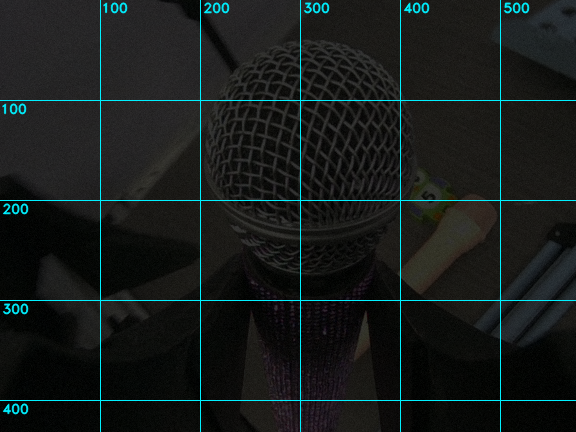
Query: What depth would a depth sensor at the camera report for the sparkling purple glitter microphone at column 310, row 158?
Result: 82 mm
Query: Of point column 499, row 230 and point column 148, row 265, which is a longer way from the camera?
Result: point column 499, row 230
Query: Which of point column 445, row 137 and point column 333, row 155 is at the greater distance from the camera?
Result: point column 445, row 137
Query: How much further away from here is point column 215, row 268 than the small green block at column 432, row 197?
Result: 82 mm
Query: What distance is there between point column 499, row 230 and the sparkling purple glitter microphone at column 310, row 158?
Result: 414 mm
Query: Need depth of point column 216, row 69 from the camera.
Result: 684 mm
